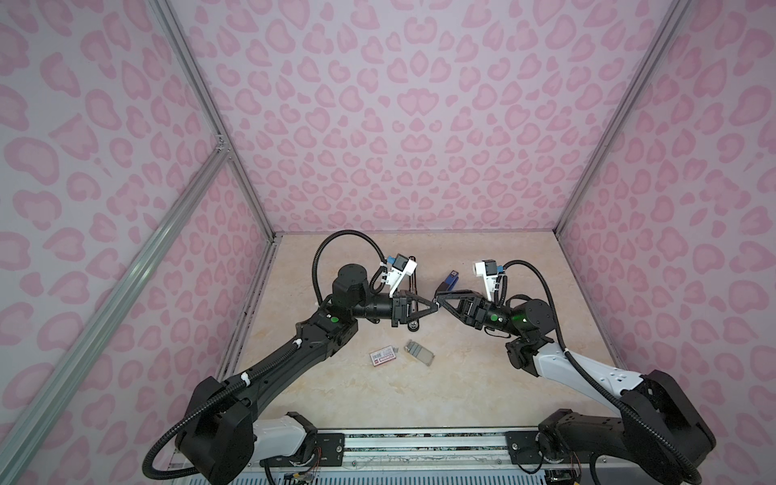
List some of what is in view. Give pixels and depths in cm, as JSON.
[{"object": "silver staple strips tray", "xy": [416, 351], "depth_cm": 91.2}, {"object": "red white staple box", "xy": [386, 354], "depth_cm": 89.3}, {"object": "aluminium front rail frame", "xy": [470, 453], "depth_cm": 74.8}]
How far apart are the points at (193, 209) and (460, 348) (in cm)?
82.8
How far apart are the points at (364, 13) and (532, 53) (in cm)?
44.7
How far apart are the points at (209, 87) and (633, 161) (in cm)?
122.3
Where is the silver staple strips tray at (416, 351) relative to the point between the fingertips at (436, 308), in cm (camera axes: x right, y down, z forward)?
-2.8, 17.1, 24.9
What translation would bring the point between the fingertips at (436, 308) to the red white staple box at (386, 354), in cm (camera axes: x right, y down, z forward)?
-11.7, 17.4, 23.0
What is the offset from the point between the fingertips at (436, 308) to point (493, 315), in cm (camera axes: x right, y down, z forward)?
12.1, 1.2, -1.5
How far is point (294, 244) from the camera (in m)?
1.195
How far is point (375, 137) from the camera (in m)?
0.964
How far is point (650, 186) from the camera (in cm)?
83.6
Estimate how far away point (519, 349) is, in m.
0.638
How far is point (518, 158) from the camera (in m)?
1.024
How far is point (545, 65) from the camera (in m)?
0.821
